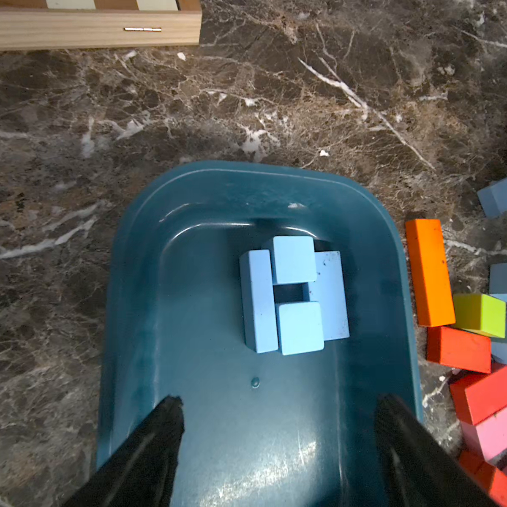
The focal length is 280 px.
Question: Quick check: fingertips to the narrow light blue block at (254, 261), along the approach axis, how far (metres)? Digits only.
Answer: 0.098

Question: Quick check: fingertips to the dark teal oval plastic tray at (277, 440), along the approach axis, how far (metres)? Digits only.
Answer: 0.057

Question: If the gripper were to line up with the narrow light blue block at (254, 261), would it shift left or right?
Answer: left

